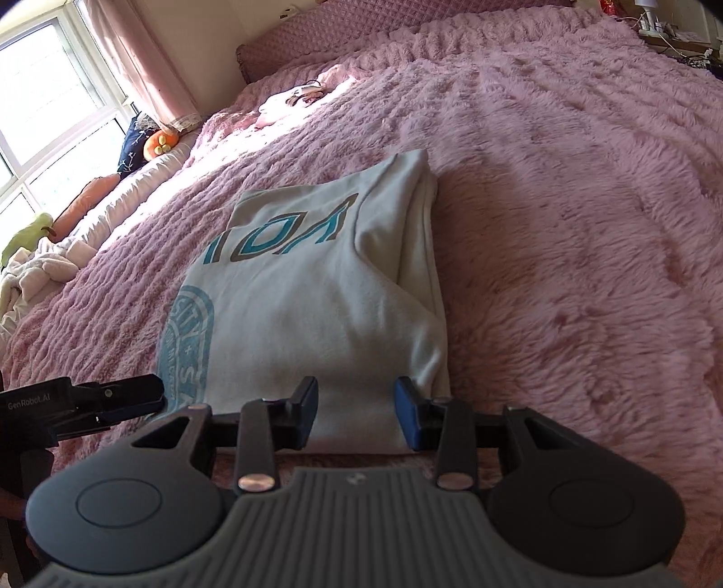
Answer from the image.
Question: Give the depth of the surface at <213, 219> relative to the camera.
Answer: Around 48.9 centimeters.

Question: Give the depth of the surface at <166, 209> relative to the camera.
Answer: Around 75.1 centimeters.

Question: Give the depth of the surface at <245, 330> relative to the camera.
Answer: Around 20.0 centimeters.

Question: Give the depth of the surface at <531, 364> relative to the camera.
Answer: Around 14.0 centimeters.

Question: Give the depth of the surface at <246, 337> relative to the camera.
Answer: Around 19.5 centimeters.

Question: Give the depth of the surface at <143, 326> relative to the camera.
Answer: Around 34.9 centimeters.

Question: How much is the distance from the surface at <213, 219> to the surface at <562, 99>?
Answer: Close to 54.4 centimeters.

